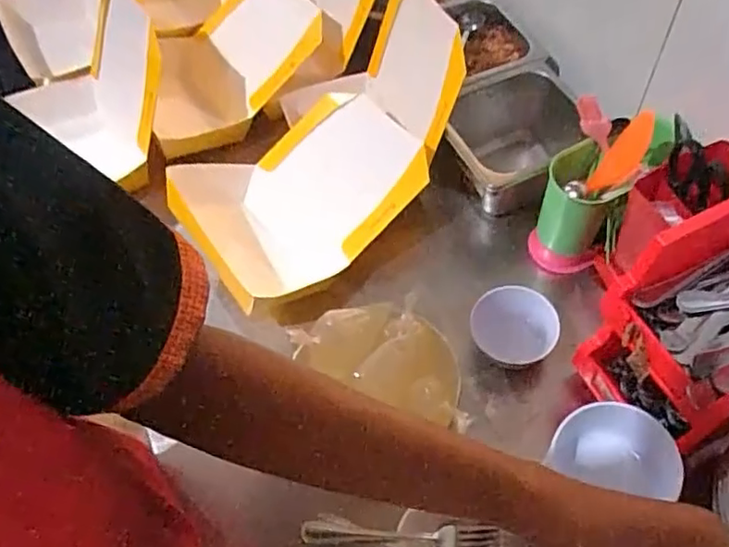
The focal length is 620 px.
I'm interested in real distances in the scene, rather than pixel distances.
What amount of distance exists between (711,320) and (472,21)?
572mm

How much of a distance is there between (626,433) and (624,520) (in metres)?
0.19

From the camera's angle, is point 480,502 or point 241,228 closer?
point 480,502

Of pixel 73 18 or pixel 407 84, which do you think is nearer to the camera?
pixel 407 84

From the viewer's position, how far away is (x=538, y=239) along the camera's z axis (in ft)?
2.42

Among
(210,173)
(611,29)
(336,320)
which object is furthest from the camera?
(611,29)

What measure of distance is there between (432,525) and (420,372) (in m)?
0.15

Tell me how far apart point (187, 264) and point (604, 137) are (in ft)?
1.59

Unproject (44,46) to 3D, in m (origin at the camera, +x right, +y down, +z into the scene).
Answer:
(-0.521, -0.371, 1.081)

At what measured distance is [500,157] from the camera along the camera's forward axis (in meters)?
0.86

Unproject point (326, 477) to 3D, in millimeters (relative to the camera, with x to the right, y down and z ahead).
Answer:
(-23, 124, 375)

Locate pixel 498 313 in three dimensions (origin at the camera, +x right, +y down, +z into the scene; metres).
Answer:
(0.149, 0.044, 0.672)

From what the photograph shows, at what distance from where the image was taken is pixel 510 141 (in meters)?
0.84

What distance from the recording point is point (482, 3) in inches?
35.21

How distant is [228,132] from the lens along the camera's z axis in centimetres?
87.0

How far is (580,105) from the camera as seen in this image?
2.534 ft

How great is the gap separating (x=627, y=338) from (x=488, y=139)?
42.1 centimetres

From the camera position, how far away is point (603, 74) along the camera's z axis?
1.16m

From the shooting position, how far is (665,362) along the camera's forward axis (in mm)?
487

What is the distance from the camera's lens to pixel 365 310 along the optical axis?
0.63m

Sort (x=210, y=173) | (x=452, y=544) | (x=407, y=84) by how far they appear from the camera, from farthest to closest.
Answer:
(x=407, y=84), (x=210, y=173), (x=452, y=544)

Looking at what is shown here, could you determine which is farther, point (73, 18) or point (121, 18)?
point (73, 18)

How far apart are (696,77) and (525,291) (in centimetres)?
33.4
